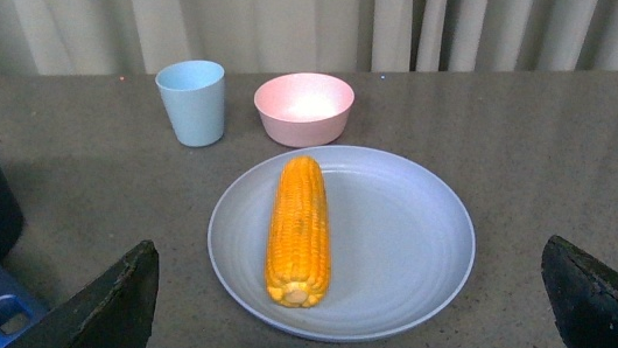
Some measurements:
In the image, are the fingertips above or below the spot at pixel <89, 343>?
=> Above.
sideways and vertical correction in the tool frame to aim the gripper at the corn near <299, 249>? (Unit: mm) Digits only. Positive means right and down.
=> (-17, 170)
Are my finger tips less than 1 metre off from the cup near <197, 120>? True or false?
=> True.
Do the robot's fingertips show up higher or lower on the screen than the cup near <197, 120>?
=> Lower.
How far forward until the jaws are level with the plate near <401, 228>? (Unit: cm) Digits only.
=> 25.2
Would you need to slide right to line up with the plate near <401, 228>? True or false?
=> True.
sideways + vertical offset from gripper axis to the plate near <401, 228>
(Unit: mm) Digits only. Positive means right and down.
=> (74, 205)
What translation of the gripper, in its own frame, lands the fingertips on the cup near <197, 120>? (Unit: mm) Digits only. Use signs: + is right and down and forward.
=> (-135, 165, 387)
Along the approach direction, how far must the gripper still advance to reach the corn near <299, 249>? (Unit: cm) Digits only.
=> 18.6
